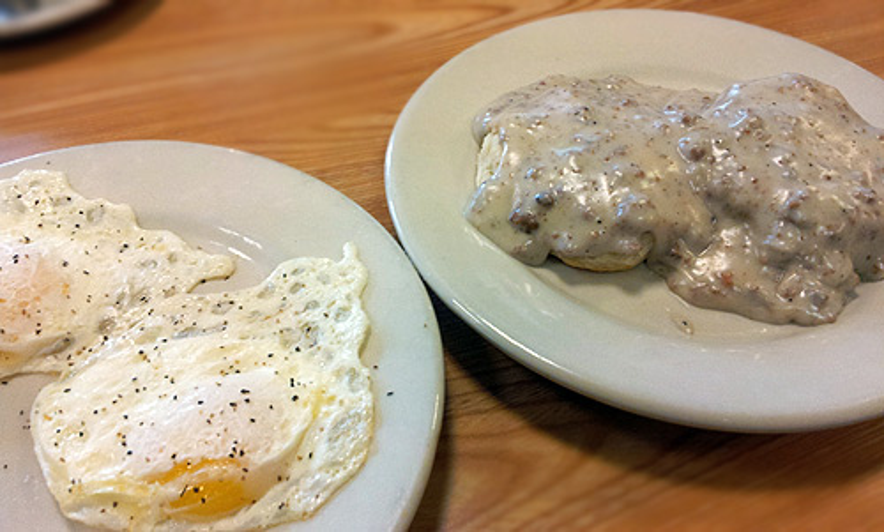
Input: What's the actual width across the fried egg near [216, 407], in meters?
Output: 0.12
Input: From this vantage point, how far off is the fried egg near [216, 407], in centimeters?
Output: 27
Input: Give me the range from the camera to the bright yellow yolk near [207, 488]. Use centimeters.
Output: 26
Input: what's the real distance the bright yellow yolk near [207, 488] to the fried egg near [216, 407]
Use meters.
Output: 0.03
